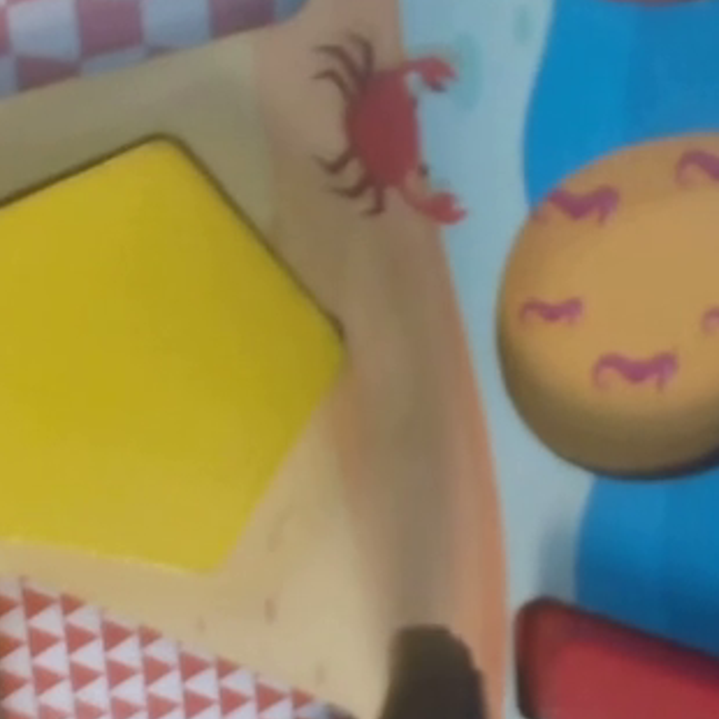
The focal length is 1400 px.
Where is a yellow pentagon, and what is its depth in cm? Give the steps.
Pixel: (128, 360)
Opposite edges: (39, 192), (207, 567)
Size in pixels = √((207 - 39)² + (567 - 192)²) = 411 px
Real size ≈ 3.4 cm
Depth = focal length · real size / size in pixels = 1400 · 3.4 / 411 = 11.6 cm
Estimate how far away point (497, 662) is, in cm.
12.9
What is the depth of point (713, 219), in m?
0.124
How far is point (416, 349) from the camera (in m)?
0.122
